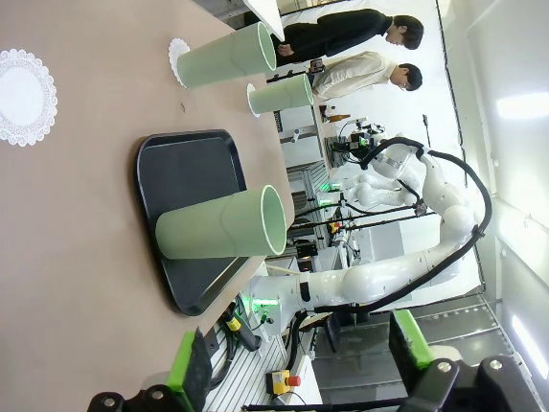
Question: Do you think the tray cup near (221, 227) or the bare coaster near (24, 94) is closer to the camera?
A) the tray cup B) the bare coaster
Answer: B) the bare coaster

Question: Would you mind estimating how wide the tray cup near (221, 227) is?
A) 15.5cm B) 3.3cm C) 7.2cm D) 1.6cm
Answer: C) 7.2cm

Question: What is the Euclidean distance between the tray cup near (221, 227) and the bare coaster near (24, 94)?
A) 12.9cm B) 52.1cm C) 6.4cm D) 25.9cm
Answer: D) 25.9cm

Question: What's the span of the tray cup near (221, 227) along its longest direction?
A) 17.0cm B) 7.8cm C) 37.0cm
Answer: A) 17.0cm

